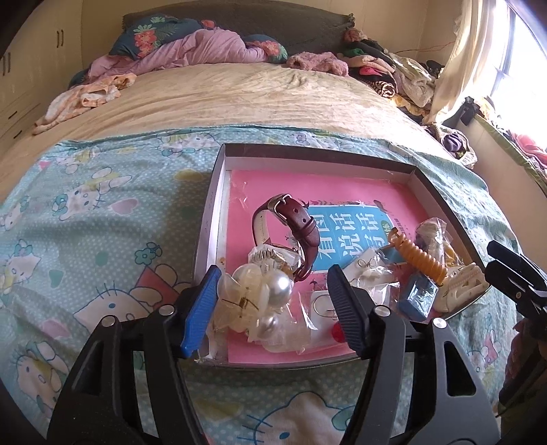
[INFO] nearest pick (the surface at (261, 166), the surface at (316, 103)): The surface at (261, 166).
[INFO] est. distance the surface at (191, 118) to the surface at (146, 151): 140 mm.
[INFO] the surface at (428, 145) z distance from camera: 502 mm.
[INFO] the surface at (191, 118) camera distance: 364 mm.
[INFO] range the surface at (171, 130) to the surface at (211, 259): 276 mm.
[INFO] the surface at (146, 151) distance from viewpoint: 268 mm.
